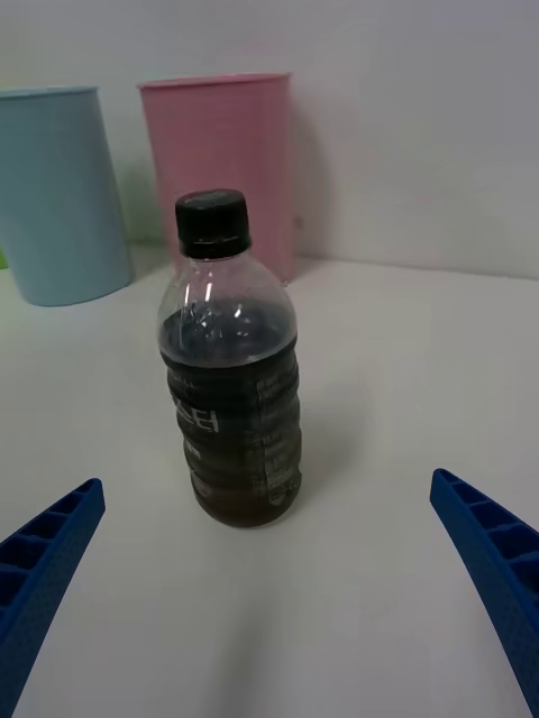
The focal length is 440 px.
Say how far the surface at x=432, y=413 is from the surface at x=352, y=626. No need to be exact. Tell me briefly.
Straight line: 17 centimeters.
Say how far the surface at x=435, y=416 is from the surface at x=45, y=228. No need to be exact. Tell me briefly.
Straight line: 44 centimeters.
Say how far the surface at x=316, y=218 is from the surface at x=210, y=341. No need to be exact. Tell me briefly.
Straight line: 44 centimeters.
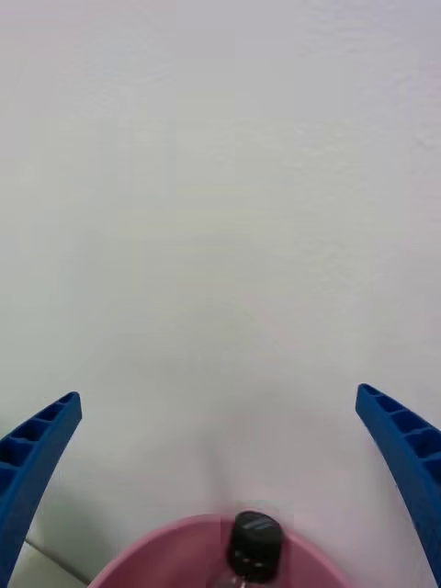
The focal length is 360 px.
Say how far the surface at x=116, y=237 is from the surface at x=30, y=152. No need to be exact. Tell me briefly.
Straight line: 8 centimeters.
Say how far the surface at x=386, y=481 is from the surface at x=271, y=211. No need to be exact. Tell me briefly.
Straight line: 15 centimeters.
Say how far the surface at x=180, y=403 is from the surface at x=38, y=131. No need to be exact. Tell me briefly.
Straight line: 19 centimeters.
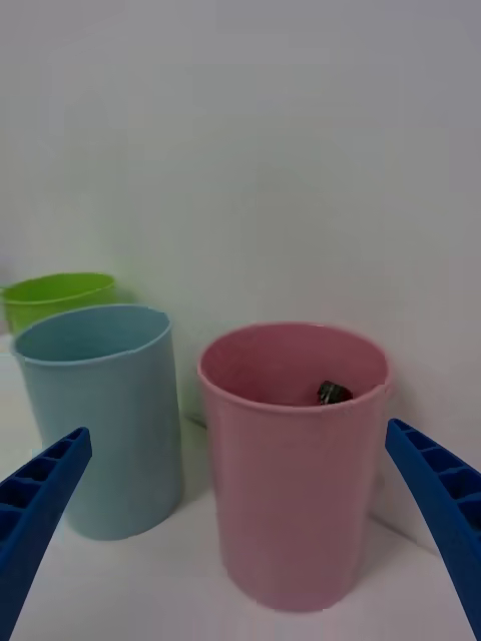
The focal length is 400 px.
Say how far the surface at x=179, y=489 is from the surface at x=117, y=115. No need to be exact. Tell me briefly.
Straight line: 50 centimeters.
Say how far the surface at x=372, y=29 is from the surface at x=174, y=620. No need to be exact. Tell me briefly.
Straight line: 52 centimeters.
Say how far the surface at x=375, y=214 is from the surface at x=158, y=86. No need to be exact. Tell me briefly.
Straight line: 31 centimeters.
